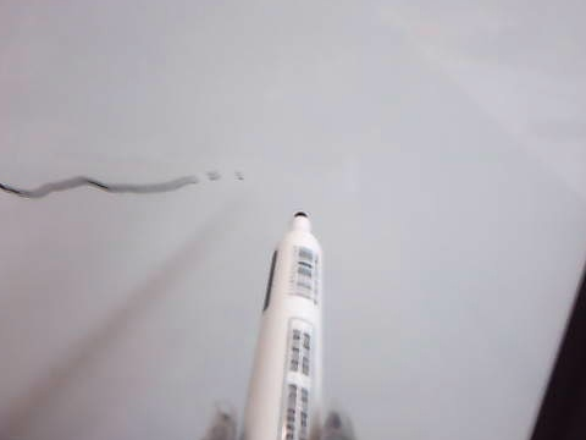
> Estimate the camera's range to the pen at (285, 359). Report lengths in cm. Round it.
11
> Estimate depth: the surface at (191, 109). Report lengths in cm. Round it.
29
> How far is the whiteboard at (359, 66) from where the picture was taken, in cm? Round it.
28
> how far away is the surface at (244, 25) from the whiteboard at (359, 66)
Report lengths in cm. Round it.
6
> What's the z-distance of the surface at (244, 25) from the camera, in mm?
274
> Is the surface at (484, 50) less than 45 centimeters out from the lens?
Yes.
